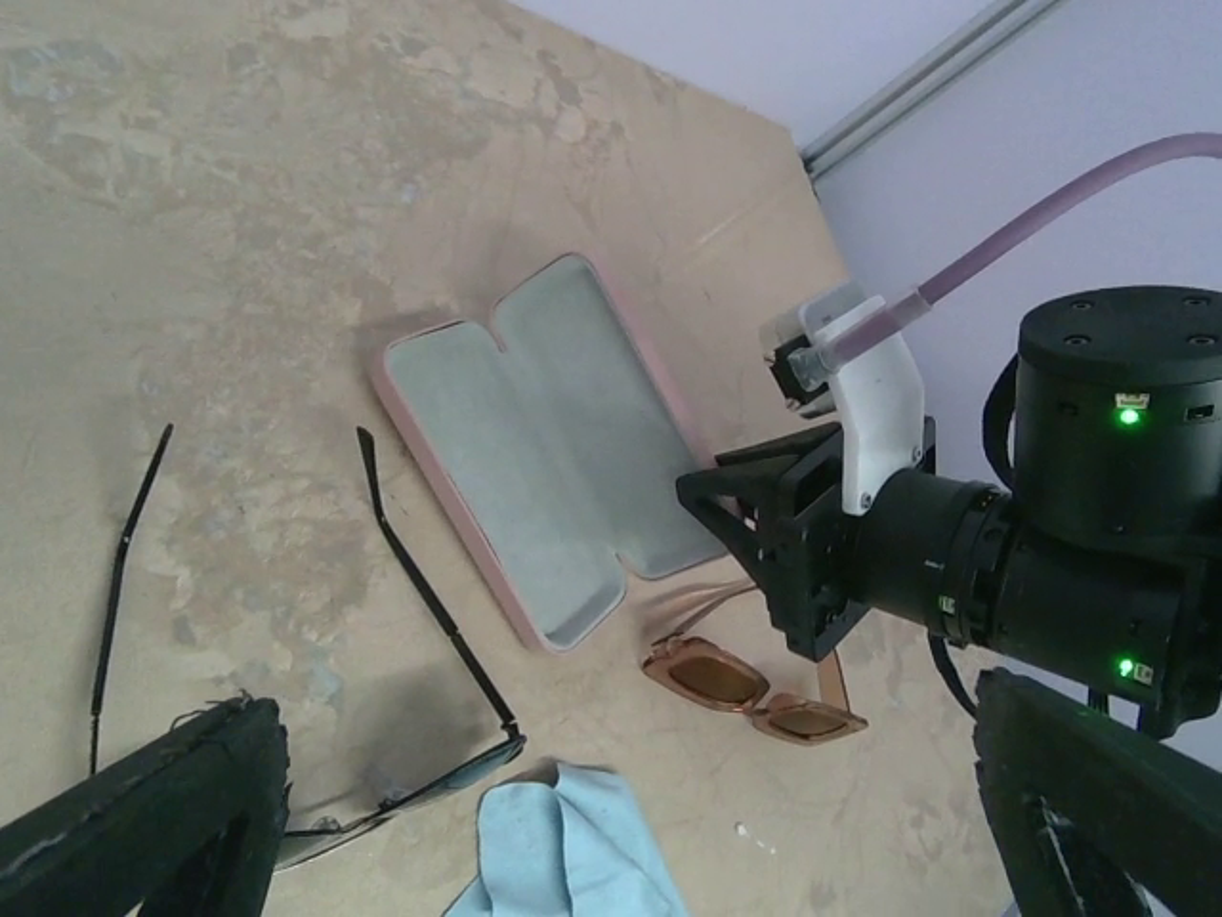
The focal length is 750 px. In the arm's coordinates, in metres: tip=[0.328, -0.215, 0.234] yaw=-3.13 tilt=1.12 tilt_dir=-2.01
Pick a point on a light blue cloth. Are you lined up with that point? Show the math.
Light blue cloth: at (566, 849)
Spot straight below the gripper: (186, 811)
Error right in the image ≈ 0.150 m
Error up in the image ≈ -0.010 m
Image right, in the arm's axes = (cos(yaw), sin(yaw)) = (cos(-3.13), sin(-3.13)) = (-1.000, -0.012)
Image up, in the arm's axes = (-sin(yaw), cos(yaw)) = (0.012, -1.000)
Move = error right × image right + error up × image up = 0.150 × (-1.000, -0.012) + (-0.010) × (0.012, -1.000) = (-0.150, 0.008) m
Target = tip + move = (0.328, -0.215) + (-0.150, 0.008) = (0.178, -0.207) m
Length of the move = √((-0.150)² + 0.008²) = 0.150 m
Lined up (within 0.02 m)? 0.150 ≥ 0.02, so no
